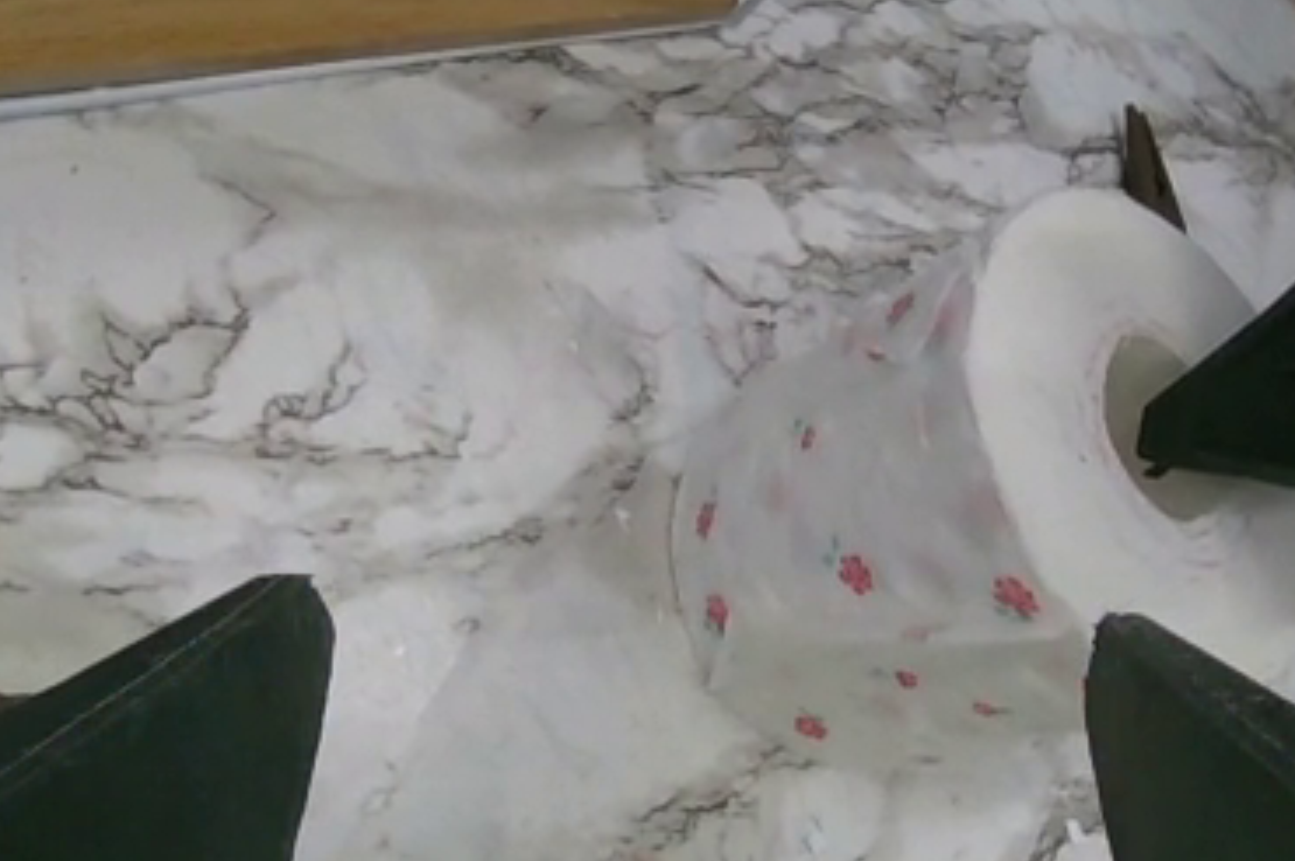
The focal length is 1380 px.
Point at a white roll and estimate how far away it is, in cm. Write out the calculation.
Pixel: (922, 505)
Endpoints: (900, 297), (1070, 730)
Size in the image = sqrt((1070 - 900)^2 + (730 - 297)^2) = 465 px
Physical size: about 9.9 cm
Depth = focal length * physical size / size in the image = 1380 * 9.9 / 465 = 29.4 cm
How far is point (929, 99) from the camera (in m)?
0.46
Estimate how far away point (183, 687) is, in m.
0.12
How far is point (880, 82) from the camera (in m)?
0.45
